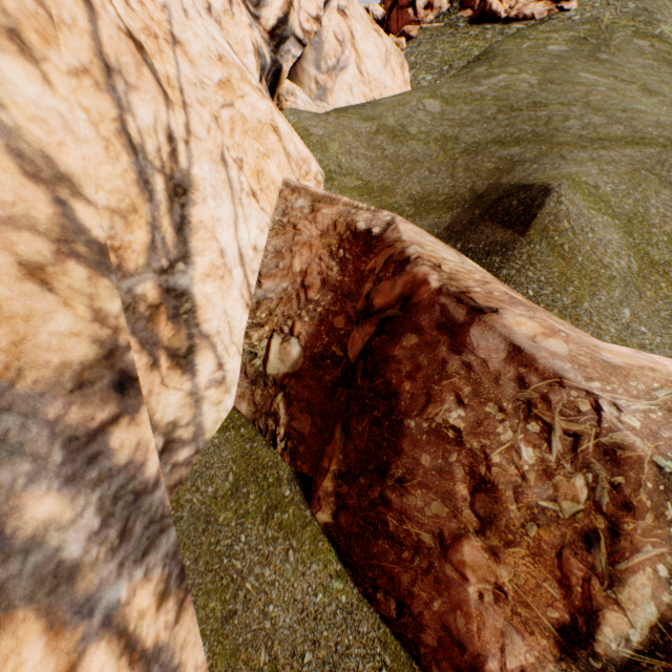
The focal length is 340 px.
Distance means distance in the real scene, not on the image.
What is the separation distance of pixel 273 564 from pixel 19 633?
2.58 metres

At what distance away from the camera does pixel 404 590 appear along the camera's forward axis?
349 cm

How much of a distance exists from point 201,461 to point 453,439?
12.9 feet

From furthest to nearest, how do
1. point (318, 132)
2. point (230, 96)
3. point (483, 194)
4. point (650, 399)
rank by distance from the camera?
point (318, 132)
point (483, 194)
point (230, 96)
point (650, 399)

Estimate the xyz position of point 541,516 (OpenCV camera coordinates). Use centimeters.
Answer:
(192, 168, 314)

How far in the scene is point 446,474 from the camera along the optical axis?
11.6ft

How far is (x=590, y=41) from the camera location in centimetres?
1933

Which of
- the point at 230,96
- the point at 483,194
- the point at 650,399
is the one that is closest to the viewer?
the point at 650,399

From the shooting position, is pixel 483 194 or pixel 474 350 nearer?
pixel 474 350

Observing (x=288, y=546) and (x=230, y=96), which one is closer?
(x=288, y=546)

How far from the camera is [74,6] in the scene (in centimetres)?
360

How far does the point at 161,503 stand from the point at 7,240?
2652 mm

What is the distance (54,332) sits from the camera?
8.80 feet

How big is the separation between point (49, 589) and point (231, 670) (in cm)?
239

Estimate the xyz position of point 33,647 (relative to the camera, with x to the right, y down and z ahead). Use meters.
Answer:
(-1.91, 1.97, 2.12)

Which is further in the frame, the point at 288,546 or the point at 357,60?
the point at 357,60

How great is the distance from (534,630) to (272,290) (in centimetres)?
614

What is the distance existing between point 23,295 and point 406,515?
402cm

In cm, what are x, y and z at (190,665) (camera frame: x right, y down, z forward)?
(-147, 332, 339)

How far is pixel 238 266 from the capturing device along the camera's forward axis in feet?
21.6

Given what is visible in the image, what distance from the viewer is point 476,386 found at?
3676 millimetres

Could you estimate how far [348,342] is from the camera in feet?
18.5

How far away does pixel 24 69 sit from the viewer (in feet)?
9.36
